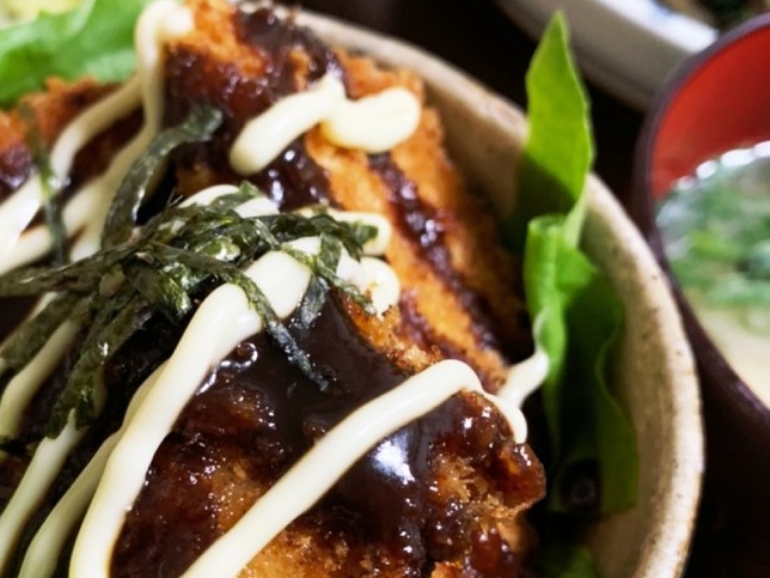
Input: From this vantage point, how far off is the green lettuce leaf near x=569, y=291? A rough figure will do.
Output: Approx. 29 centimeters.
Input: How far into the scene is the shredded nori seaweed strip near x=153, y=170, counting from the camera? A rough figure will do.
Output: Approx. 27 centimeters.
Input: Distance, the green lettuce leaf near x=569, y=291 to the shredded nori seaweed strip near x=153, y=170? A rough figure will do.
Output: Approx. 7 centimeters.
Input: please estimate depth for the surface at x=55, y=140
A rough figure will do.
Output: Approx. 29 centimeters.
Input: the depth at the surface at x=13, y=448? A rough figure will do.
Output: Approx. 25 centimeters.
